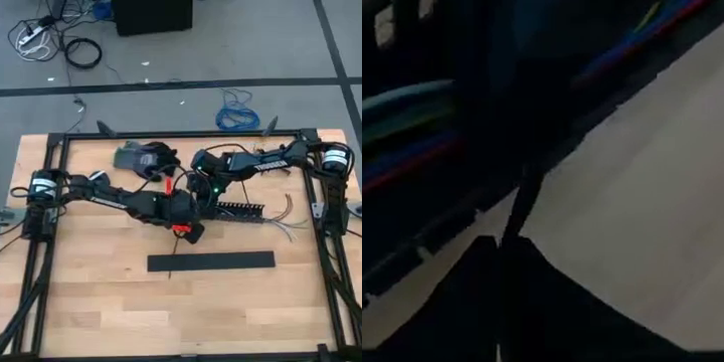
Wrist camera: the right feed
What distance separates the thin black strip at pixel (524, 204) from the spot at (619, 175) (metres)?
About 0.033m.

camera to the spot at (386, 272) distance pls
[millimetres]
122mm or so.

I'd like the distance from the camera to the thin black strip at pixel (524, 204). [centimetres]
Somewhere near 14.3cm.

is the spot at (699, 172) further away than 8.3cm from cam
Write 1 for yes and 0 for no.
1

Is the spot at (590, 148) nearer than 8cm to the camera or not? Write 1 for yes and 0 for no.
0

